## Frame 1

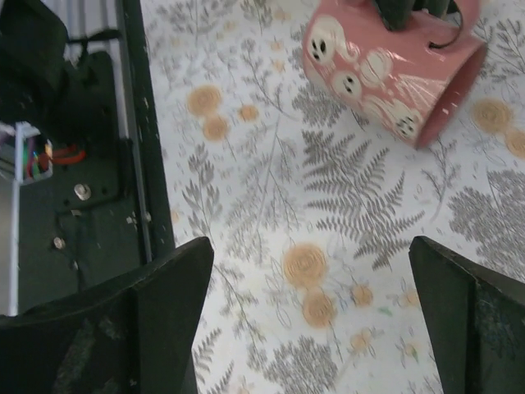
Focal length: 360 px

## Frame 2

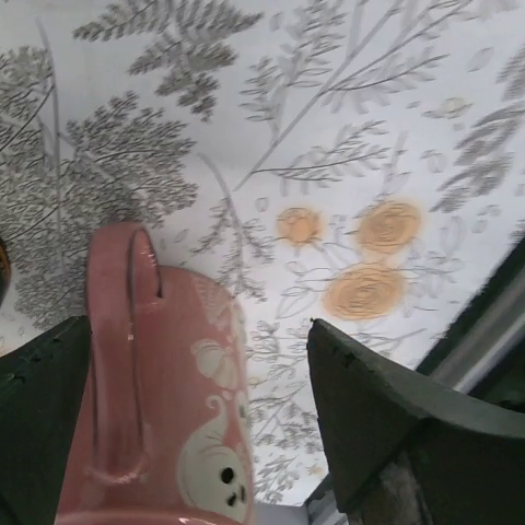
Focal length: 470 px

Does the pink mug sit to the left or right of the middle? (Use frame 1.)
Right
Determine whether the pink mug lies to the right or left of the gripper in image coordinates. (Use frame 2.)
Left
